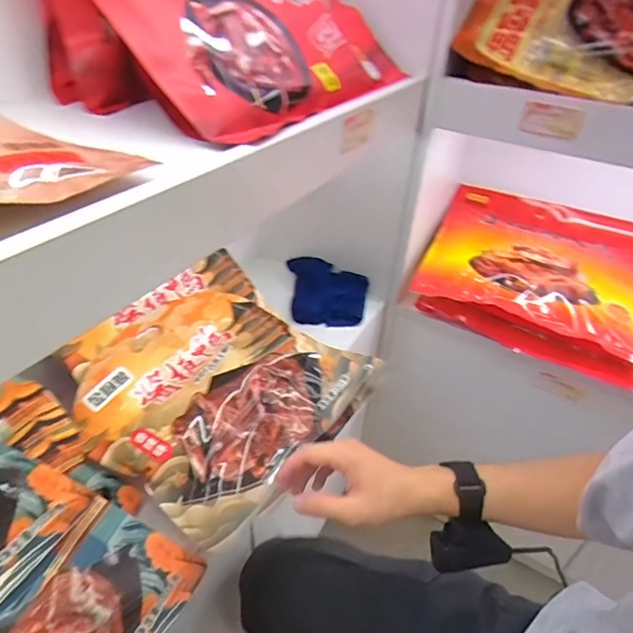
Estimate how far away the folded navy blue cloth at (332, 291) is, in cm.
98.8
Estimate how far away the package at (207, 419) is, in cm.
63.9
